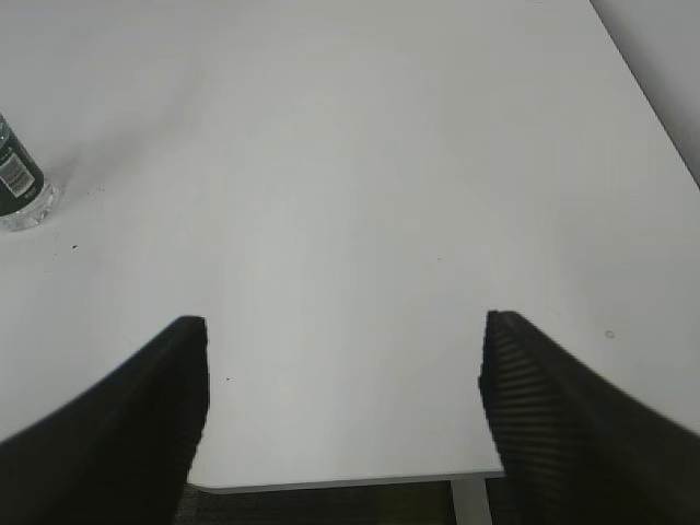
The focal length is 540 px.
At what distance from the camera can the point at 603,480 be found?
7.0 centimetres

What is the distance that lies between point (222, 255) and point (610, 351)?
29.2cm

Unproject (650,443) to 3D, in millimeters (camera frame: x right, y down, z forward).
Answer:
(39, 26, 71)

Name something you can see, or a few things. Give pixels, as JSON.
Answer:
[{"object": "white leg", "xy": [474, 502]}]

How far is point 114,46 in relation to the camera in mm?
590

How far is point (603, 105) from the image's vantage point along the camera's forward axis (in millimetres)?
522

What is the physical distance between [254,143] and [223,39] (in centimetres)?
17.1

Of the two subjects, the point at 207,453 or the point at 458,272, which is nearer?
the point at 207,453

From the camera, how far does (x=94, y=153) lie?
1.616 ft

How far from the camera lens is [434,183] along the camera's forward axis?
1.525 feet

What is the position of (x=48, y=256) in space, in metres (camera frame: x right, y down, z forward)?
(-0.239, 0.011, 0.426)

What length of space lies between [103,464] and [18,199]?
420 millimetres

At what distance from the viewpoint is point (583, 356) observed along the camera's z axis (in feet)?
1.211

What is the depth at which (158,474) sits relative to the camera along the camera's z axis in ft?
0.305

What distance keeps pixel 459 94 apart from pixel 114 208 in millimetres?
339

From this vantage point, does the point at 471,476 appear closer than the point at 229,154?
Yes

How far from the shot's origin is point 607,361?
1.203 feet

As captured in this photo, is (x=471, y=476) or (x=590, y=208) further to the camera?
(x=590, y=208)
